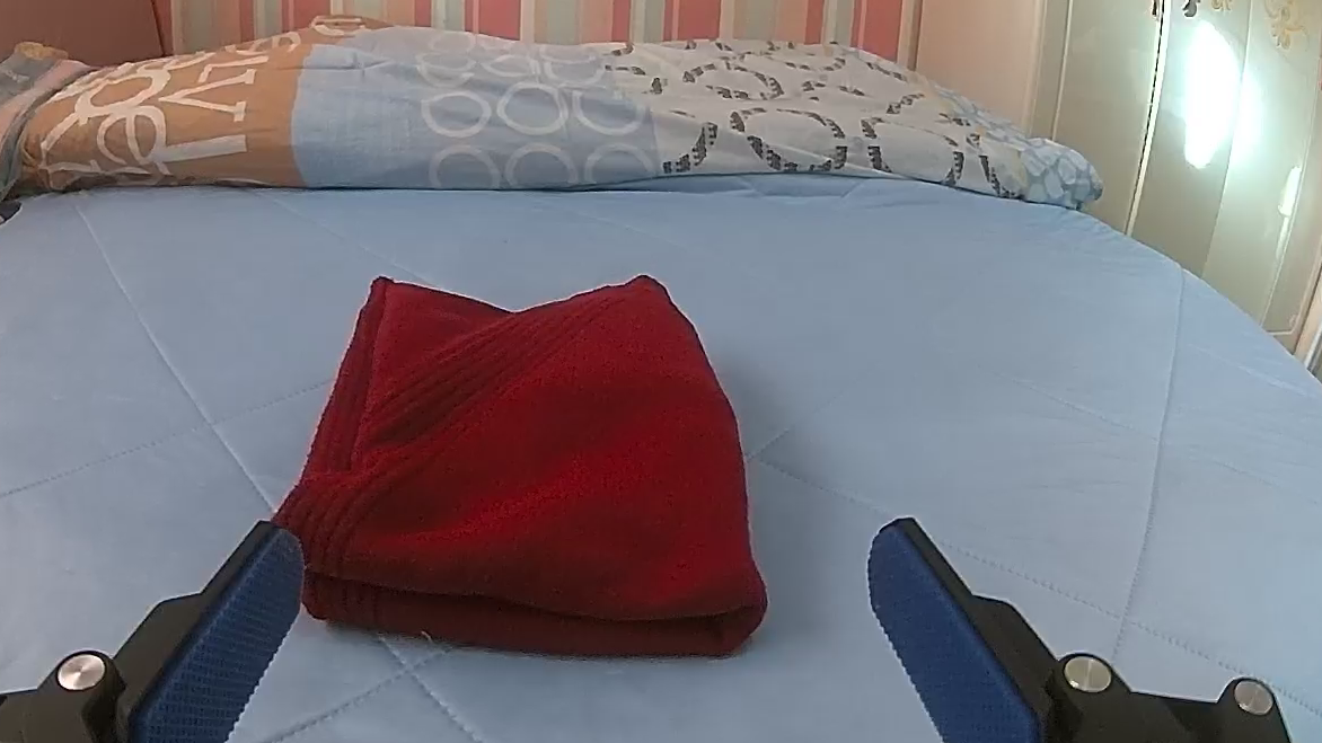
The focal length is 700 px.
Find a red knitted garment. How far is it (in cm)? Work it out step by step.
Position in the image: (531, 479)
Endpoints: (304, 467), (742, 465)
Apparent span = √((742 − 304)² + (467 − 465)²) = 438 px
Real span ≈ 21.3 cm
Depth = focal length × real span / apparent span = 700 × 21.3 / 438 = 34.0 cm
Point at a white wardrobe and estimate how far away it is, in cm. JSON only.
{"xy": [1108, 16], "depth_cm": 106.8}
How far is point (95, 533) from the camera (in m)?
0.309
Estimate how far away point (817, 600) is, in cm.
30.6
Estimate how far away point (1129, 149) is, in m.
1.202
